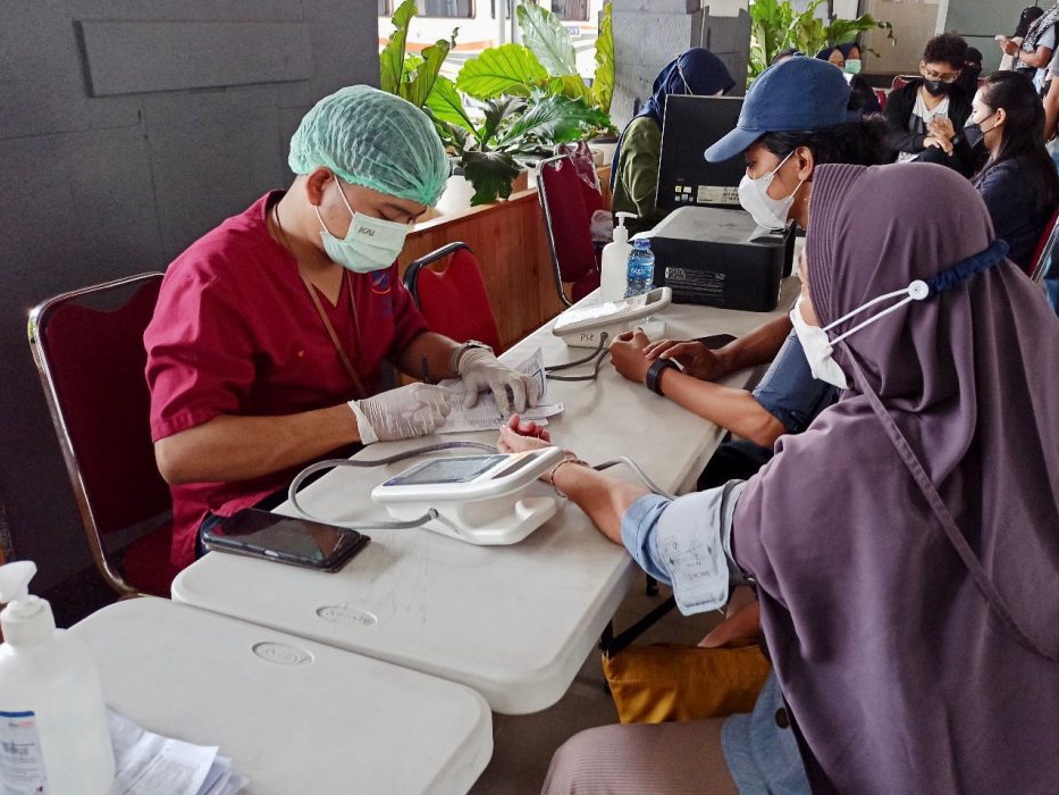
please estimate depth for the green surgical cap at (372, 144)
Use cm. 139.7
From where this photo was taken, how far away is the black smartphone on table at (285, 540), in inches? 44.4
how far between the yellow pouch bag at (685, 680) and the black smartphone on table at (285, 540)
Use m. 0.466
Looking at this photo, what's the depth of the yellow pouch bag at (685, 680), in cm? 121.5
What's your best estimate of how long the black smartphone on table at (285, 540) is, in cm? 16.8
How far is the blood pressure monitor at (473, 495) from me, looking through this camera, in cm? 111.7
